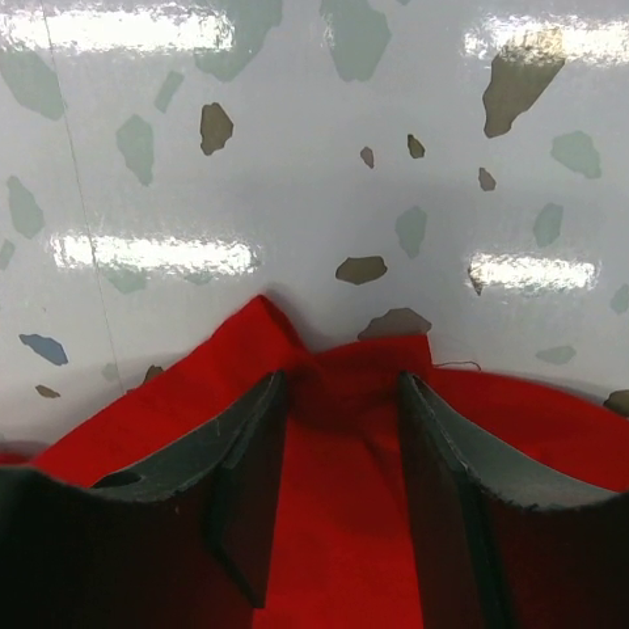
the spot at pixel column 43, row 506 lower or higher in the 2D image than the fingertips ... lower
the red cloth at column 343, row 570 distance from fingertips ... 0.077 meters
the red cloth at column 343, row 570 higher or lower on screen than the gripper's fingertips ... lower
